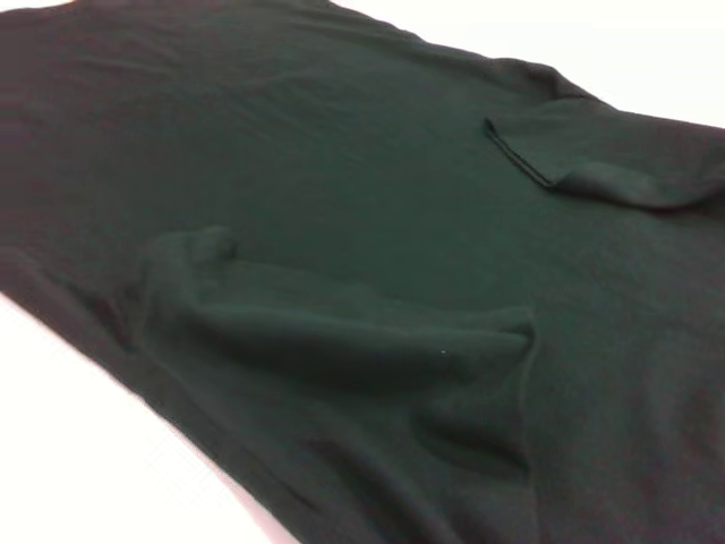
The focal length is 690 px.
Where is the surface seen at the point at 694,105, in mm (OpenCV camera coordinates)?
(315, -158, 647)

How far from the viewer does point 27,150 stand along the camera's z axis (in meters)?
0.435

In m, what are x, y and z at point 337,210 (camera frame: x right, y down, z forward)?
(-0.011, -0.040, 0.421)

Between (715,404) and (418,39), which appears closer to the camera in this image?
(715,404)

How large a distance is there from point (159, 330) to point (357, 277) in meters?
0.110

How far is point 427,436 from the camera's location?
296mm

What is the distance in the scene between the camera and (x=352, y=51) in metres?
0.650

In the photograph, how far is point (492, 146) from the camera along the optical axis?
1.656 ft

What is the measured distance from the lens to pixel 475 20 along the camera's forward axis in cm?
78.9

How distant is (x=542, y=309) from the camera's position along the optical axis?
0.370m

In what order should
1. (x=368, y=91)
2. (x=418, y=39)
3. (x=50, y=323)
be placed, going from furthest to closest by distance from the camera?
(x=418, y=39) > (x=368, y=91) > (x=50, y=323)

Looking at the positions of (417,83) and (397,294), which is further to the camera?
(417,83)

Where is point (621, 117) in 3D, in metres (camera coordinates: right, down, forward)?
(0.209, -0.124, 0.545)

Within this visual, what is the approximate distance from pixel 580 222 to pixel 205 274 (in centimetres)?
24.2

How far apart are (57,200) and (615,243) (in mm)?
332

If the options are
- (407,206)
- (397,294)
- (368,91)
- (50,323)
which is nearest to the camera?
(50,323)

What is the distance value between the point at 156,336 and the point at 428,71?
16.21 inches

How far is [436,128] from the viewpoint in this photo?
1.722 feet

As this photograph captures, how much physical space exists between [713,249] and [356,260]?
228mm

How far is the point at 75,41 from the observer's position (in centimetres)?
58.2

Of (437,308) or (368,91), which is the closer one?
(437,308)

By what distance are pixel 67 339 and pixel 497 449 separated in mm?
191

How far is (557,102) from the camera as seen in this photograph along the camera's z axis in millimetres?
566
